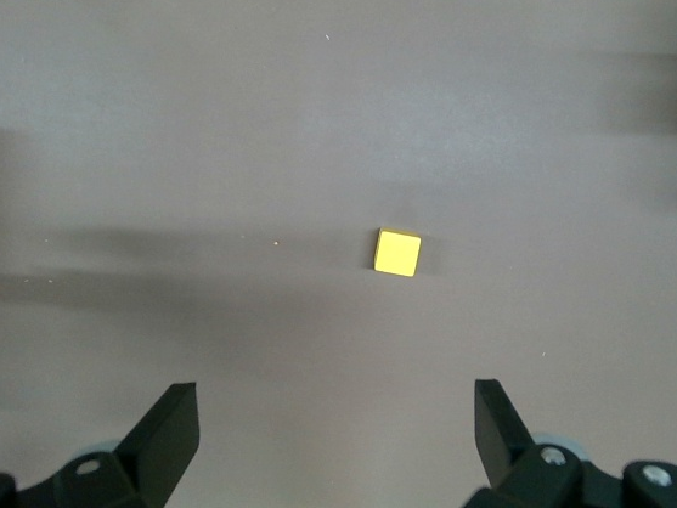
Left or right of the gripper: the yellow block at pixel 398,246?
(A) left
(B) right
(B) right
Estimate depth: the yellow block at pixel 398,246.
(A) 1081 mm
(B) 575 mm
(B) 575 mm
